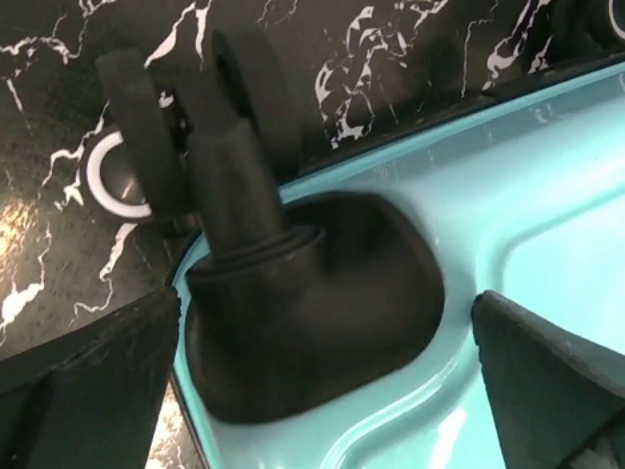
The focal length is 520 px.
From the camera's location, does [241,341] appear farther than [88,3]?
No

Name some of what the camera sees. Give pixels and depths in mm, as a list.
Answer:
- black wheel housing [303, 319]: 139 mm
- teal shell [596, 212]: 164 mm

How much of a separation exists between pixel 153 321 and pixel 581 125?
5.77 inches

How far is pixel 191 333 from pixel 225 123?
6.0 centimetres

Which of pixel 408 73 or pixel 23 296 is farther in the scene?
pixel 408 73

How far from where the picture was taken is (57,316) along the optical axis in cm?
31.5

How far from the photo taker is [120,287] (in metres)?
0.326

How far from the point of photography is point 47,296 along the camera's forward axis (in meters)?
0.312

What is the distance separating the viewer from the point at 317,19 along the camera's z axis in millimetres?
350

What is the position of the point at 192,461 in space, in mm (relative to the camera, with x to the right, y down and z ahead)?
(-81, 154, 354)

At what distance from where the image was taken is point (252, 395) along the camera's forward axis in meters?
0.139

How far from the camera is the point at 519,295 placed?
0.157m

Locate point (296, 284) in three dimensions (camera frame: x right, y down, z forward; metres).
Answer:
(-0.004, 0.013, 0.138)

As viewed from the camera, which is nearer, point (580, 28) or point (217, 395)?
point (217, 395)

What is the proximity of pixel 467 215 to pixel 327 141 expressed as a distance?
22.0cm

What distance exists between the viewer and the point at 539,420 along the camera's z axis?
10.0 centimetres

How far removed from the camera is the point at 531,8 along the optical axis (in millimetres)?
410

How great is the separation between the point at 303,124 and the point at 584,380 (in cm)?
29.5
